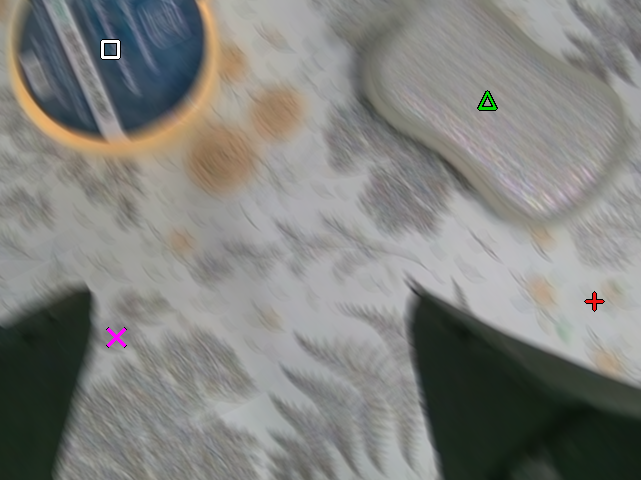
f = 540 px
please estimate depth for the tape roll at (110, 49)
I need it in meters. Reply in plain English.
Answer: It's 0.256 m away.
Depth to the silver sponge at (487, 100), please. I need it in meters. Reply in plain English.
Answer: I'd say 0.306 m.
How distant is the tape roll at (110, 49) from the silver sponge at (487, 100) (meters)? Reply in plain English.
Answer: I'd say 0.201 m.
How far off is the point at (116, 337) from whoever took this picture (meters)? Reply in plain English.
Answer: Around 0.295 m.
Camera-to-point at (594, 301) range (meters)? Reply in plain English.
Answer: The camera is 0.335 m from the point at (594, 301).
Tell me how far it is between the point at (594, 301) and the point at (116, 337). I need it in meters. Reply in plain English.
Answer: Estimated: 0.276 m.
